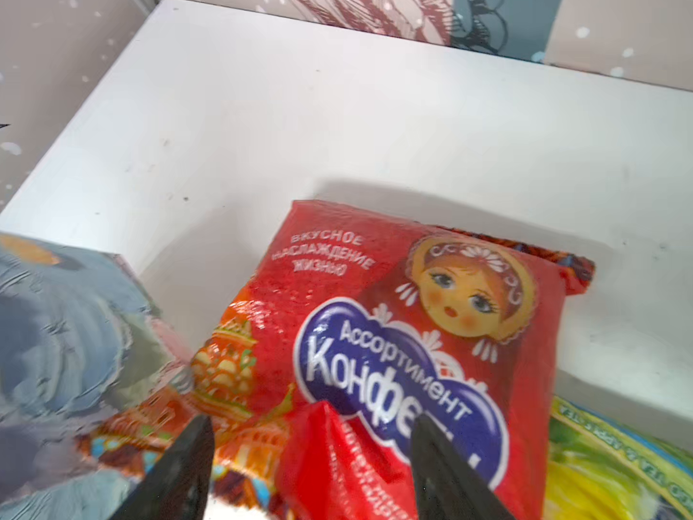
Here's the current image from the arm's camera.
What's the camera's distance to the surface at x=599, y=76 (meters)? 0.283 m.
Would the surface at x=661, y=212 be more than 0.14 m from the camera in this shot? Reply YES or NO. YES.
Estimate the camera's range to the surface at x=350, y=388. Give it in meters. 0.170 m.
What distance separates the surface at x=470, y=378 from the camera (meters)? 0.173 m.
